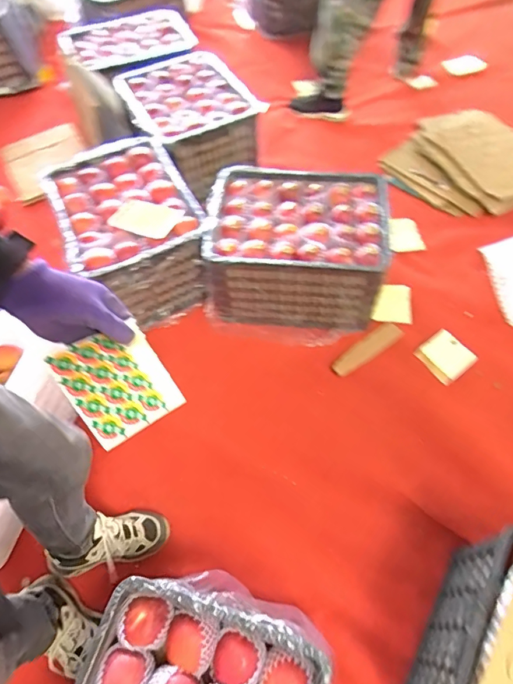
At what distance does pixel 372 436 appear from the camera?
1.207m

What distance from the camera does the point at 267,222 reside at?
1.216 m

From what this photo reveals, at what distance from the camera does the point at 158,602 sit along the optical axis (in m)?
0.764

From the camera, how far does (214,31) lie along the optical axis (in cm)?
240.8

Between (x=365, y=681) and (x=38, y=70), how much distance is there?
260.8 centimetres

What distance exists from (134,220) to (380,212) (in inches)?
27.59

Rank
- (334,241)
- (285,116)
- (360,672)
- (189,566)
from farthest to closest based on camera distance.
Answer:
1. (285,116)
2. (334,241)
3. (189,566)
4. (360,672)

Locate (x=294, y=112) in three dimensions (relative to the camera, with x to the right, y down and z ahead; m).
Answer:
(0.169, -1.018, 1.912)

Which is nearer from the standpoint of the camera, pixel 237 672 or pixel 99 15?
pixel 237 672

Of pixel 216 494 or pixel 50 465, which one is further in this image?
pixel 216 494

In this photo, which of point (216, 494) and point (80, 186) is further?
point (80, 186)

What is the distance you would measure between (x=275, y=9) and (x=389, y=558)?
2.302 m

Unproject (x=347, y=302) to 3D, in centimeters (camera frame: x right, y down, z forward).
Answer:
(26.0, -11.4, 123.4)

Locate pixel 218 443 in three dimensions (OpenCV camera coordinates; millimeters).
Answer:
(-105, 279, 1208)

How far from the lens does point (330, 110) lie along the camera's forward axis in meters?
1.788

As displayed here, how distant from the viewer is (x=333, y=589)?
1.020m

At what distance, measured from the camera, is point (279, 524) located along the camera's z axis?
43.57 inches

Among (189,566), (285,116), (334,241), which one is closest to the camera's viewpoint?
(189,566)

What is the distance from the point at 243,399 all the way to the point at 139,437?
313mm

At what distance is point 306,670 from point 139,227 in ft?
3.555

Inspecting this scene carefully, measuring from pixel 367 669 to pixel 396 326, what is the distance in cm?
86.5

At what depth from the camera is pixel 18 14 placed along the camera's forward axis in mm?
2052

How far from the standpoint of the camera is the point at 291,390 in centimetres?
129.6
